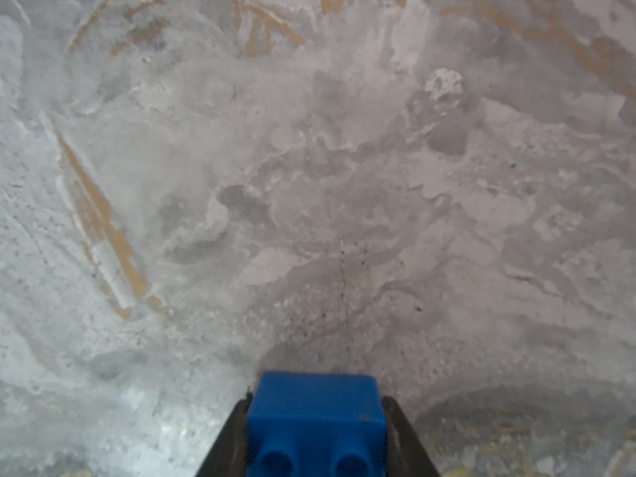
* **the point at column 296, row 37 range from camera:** 0.09 metres.
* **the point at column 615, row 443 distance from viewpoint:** 0.10 metres.
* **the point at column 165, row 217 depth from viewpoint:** 0.10 metres.
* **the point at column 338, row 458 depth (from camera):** 0.08 metres.
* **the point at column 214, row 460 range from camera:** 0.08 metres.
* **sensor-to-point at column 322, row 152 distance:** 0.09 metres.
